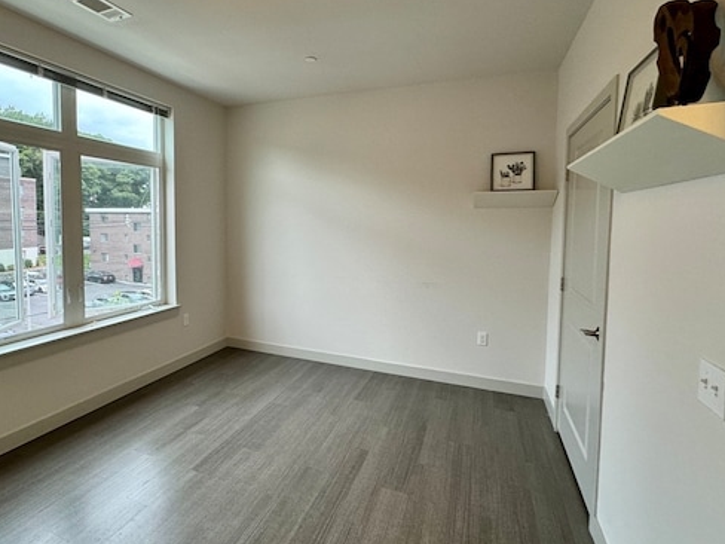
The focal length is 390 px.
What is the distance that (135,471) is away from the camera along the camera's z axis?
2.23 meters

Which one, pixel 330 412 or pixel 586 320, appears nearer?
pixel 586 320

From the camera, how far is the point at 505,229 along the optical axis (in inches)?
134

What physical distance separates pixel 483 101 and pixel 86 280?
11.6 ft

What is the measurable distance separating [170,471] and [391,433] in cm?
143

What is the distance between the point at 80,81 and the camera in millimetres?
2535

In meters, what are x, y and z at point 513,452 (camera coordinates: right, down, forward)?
(0.94, 1.14, 2.69)

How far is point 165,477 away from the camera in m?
2.20

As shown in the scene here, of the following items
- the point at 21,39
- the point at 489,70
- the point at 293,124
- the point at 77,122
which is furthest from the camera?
the point at 293,124

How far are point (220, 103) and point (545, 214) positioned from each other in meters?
3.39

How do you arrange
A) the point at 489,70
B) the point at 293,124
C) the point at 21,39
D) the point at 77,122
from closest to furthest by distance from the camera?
the point at 21,39 → the point at 77,122 → the point at 489,70 → the point at 293,124

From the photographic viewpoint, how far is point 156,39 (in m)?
2.45

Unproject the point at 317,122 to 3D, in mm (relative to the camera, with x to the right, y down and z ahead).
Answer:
(-477, -1531, 3793)

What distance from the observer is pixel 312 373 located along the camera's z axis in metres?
3.79

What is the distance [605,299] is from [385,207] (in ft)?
6.92

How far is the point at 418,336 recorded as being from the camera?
3752mm

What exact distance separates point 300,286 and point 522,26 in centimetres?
290

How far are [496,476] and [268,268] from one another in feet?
9.21

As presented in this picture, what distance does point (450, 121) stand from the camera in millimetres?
3424

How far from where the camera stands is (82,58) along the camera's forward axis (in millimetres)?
2497

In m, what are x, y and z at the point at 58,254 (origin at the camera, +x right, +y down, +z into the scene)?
(-2.18, -0.13, 2.57)

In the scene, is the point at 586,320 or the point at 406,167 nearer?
the point at 586,320
